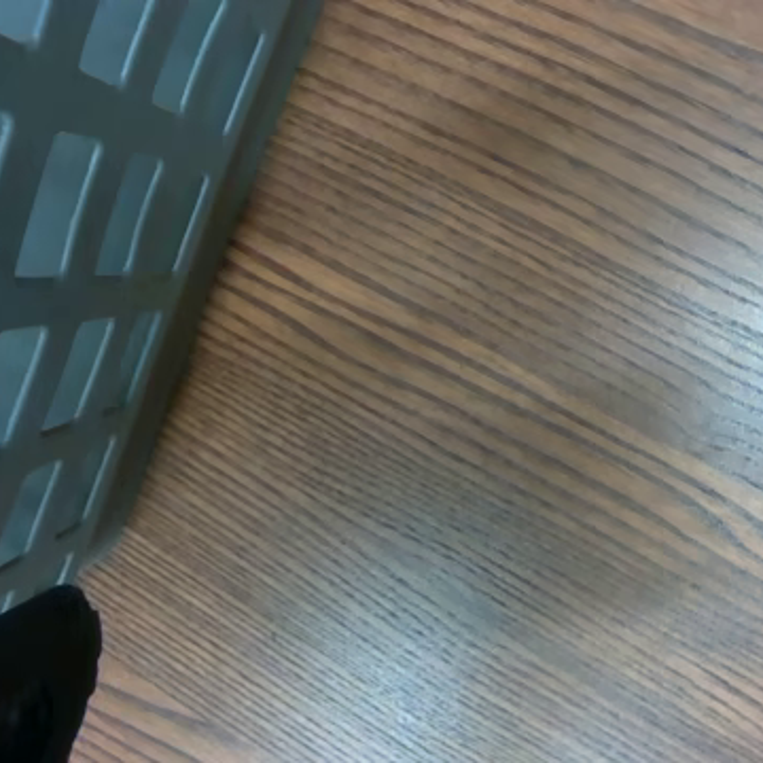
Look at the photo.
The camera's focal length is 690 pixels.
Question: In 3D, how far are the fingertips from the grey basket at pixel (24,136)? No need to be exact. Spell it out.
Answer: eleven centimetres

